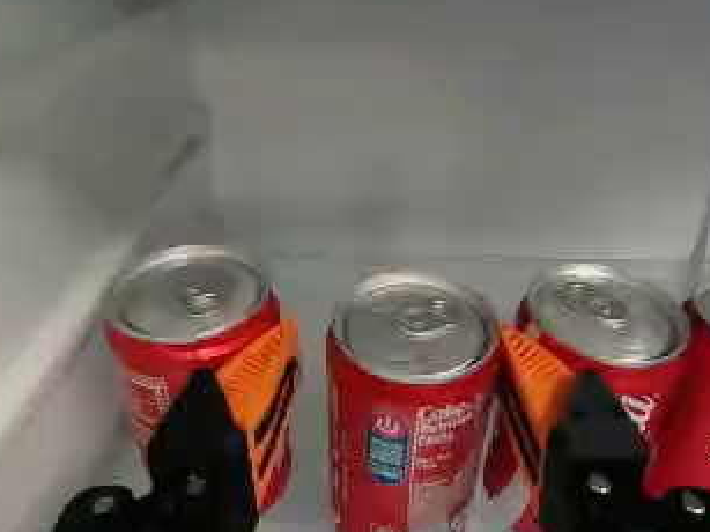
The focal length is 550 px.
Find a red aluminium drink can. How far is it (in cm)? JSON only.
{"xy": [190, 306], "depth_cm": 17.9}
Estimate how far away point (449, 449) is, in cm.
16.9
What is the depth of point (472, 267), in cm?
42.2
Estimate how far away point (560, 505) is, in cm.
12.6
